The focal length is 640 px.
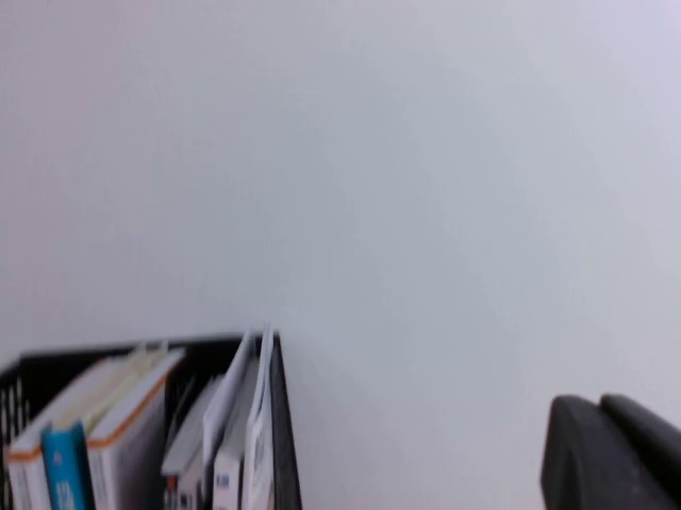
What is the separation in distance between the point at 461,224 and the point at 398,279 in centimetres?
7.2

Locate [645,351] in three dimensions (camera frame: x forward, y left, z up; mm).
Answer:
(571, -276, -78)

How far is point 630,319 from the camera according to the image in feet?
1.859

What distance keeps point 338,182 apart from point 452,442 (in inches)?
10.23

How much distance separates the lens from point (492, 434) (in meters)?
0.588

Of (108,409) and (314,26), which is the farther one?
(314,26)

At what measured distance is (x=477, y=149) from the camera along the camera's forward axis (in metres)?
0.546

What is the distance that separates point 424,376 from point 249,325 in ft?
0.537

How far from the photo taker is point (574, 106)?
1.766 ft

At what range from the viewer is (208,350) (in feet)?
1.854

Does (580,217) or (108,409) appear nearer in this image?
(108,409)

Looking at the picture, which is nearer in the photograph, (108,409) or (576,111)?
(108,409)

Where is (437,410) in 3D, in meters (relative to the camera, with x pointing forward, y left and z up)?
(0.586, -0.096, -0.135)

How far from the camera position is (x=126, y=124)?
547 mm

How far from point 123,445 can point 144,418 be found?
0.036 m

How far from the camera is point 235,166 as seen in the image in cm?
55.2

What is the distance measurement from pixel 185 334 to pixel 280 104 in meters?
0.219

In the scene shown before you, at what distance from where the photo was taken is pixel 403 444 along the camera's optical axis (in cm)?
59.3

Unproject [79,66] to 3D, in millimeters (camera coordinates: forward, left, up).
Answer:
(541, 210, 164)

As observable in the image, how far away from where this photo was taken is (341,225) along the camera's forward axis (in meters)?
0.559

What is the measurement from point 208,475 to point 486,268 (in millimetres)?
303
